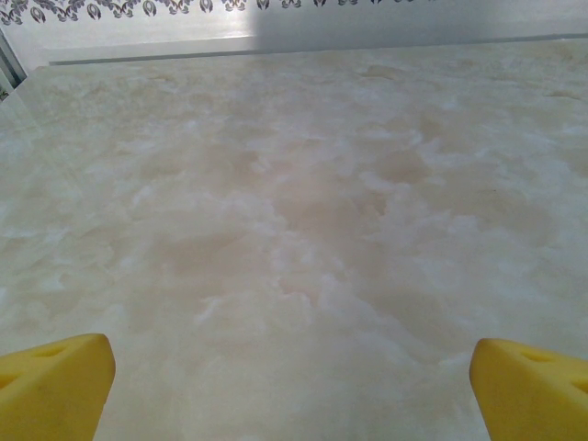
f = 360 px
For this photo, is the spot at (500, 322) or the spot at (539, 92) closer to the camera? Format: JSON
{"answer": "spot at (500, 322)"}
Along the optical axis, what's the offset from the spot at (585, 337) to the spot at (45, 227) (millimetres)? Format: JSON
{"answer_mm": 63}
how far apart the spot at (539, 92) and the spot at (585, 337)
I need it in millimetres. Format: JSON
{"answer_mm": 236}
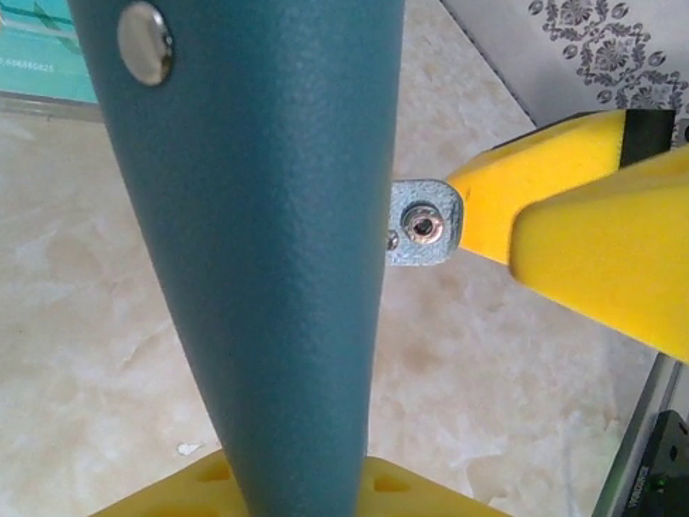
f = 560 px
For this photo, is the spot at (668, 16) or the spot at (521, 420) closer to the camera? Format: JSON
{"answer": "spot at (521, 420)"}
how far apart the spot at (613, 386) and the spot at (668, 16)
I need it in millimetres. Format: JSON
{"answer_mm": 355}
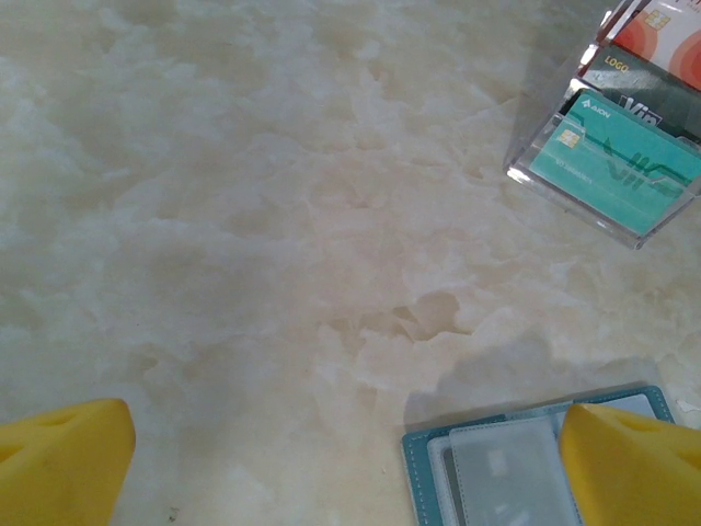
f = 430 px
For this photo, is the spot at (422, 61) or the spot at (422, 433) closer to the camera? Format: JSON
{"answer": "spot at (422, 433)"}
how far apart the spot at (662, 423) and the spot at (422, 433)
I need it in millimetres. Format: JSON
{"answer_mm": 139}
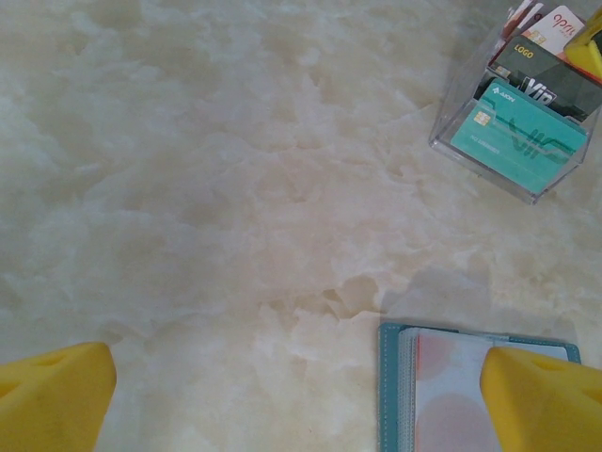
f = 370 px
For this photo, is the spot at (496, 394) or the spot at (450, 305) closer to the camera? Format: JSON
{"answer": "spot at (496, 394)"}
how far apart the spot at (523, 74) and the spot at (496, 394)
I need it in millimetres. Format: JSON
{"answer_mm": 278}
